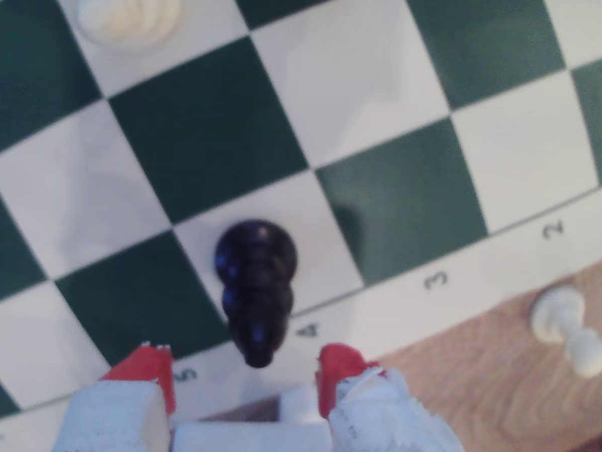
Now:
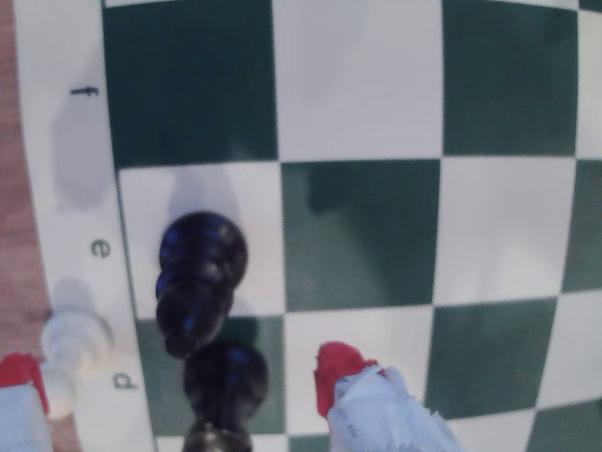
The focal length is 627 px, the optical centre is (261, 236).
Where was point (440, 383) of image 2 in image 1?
out of view
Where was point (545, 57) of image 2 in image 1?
out of view
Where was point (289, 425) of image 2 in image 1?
out of view
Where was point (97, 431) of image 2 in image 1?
out of view
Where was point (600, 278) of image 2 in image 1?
out of view
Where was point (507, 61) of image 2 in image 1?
out of view
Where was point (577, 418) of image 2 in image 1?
out of view
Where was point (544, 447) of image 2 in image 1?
out of view
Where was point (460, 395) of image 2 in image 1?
out of view
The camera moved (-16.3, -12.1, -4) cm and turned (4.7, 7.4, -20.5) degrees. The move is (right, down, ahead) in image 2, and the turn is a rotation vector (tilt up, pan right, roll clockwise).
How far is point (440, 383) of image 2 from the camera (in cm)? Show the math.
Same point in image 1: out of view, so can't triangulate
Estimated depth ≈ 15.9 cm
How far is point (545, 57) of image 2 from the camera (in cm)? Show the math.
Same point in image 1: out of view, so can't triangulate
Estimated depth ≈ 12.9 cm
